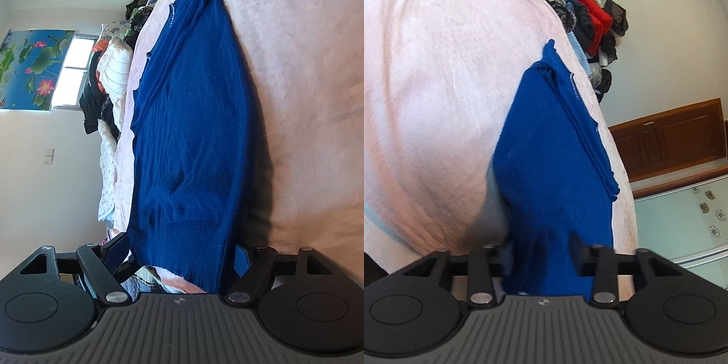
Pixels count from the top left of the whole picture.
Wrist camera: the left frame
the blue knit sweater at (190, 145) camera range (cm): 23.9
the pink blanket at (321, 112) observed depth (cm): 9.2
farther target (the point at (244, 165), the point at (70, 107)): point at (70, 107)
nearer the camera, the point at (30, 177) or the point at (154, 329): point at (154, 329)
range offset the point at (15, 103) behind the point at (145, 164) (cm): 133.1
